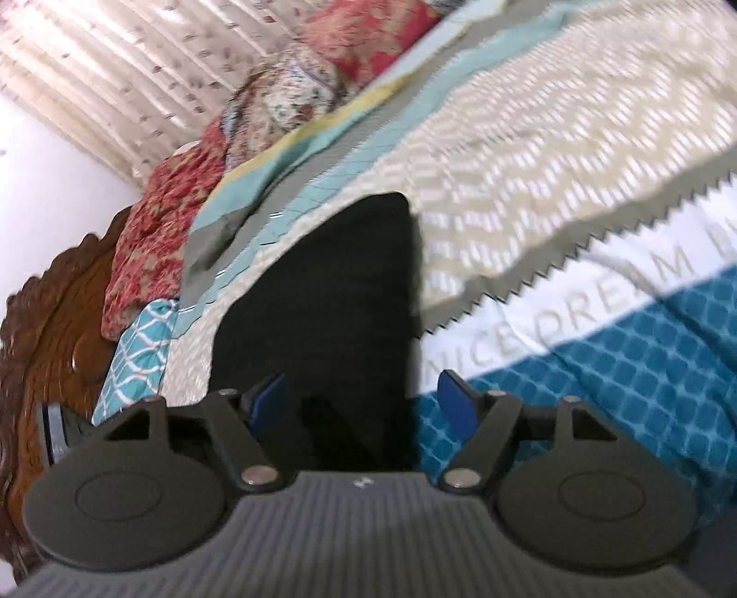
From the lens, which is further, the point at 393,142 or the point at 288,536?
the point at 393,142

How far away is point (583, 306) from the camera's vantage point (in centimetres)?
15.5

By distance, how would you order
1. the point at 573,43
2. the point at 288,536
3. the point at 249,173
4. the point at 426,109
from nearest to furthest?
the point at 288,536 < the point at 573,43 < the point at 426,109 < the point at 249,173

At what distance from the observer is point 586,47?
8.84 inches

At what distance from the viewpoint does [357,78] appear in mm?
599

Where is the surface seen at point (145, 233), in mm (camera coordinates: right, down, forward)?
(-802, -227, 1070)

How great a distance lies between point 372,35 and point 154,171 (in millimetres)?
1088

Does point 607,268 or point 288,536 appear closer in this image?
point 288,536

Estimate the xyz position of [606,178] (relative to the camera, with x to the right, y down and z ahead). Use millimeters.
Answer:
(156, -75, 169)

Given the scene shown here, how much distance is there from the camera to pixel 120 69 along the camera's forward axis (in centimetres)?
98.1

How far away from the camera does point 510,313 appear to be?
0.622 feet

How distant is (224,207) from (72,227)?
102.0 centimetres

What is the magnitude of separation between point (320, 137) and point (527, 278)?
0.58 meters

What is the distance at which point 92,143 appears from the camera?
1.19 meters

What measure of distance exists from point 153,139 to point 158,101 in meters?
0.20

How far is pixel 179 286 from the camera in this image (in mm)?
936

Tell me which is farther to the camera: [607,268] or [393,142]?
[393,142]

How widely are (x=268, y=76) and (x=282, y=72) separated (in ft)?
0.25

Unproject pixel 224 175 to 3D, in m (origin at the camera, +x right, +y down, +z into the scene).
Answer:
(-0.399, -0.348, 0.893)

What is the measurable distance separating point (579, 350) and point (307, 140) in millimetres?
664

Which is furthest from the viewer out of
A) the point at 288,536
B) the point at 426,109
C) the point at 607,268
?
the point at 426,109

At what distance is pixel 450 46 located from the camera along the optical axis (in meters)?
0.44

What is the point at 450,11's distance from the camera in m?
0.49
